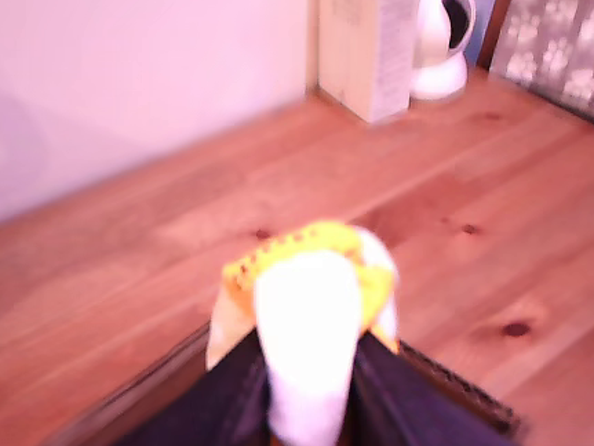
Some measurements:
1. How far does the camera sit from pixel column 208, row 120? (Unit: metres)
The camera is 0.617 metres from pixel column 208, row 120.
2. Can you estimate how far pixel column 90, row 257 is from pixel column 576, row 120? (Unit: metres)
roughly 0.482 metres
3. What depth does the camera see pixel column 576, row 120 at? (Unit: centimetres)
62.6 centimetres from the camera.
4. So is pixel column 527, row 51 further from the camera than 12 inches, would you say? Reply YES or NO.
YES
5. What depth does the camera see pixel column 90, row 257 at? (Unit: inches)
About 20.1 inches from the camera.
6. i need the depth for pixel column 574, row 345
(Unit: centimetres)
Its depth is about 43.6 centimetres.
